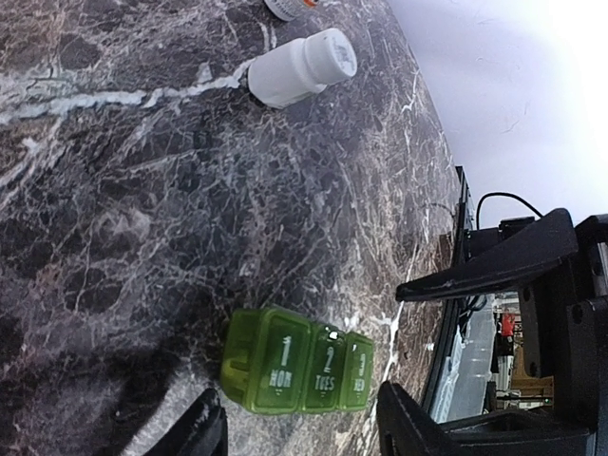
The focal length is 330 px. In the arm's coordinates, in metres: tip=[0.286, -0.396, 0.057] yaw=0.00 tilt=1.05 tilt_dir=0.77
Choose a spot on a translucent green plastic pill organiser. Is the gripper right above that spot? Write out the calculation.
Translucent green plastic pill organiser: pixel (288, 363)
Where the gripper would land: (259, 391)
Gap right in the picture ≈ 0.014 m
Gap up in the picture ≈ 0.009 m
Picture right, in the arm's axes = (cos(yaw), sin(yaw)) = (cos(0.00), sin(0.00)) = (1.000, 0.000)
Picture up, in the arm's axes = (-sin(yaw), cos(yaw)) = (0.000, 1.000)
Move = gap right × picture right + gap up × picture up = 0.014 × (1.000, 0.000) + 0.009 × (0.000, 1.000) = (0.014, 0.009) m
Goal = tip + move = (0.286, -0.396) + (0.014, 0.009) = (0.300, -0.387) m
Length of the move = √(0.014² + 0.009²) = 0.017 m
Lined up (within 0.02 m)? 0.017 < 0.02, so yes
